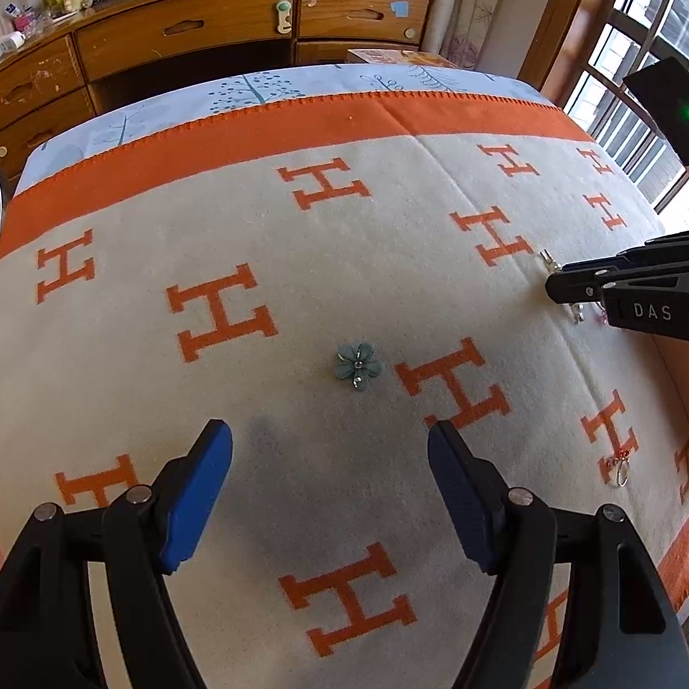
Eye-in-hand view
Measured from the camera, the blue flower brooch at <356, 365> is 16 centimeters away.
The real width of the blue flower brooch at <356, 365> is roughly 2 centimeters.
